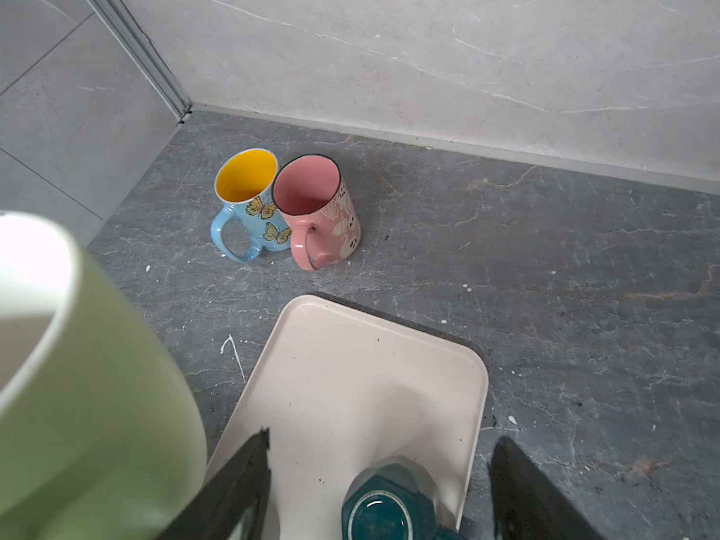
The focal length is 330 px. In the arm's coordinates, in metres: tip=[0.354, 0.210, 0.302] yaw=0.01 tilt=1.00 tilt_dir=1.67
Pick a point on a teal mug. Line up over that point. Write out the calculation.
Teal mug: pixel (383, 517)
Going straight down, the gripper lands at: (423, 462)
Gap right in the image ≈ -0.025 m
Gap up in the image ≈ -0.034 m
Image right, in the arm's axes = (cos(yaw), sin(yaw)) = (cos(0.01), sin(0.01)) = (1.000, 0.010)
Image up, in the arm's axes = (-sin(yaw), cos(yaw)) = (-0.010, 1.000)
Move = gap right × image right + gap up × image up = -0.025 × (1.000, 0.010) + (-0.034) × (-0.010, 1.000) = (-0.025, -0.034) m
New position = tip + move = (0.354, 0.210) + (-0.025, -0.034) = (0.329, 0.176) m
Length of the move = √((-0.025)² + (-0.034)²) = 0.042 m
Already lined up (within 0.02 m)? 0.042 ≥ 0.02, so no
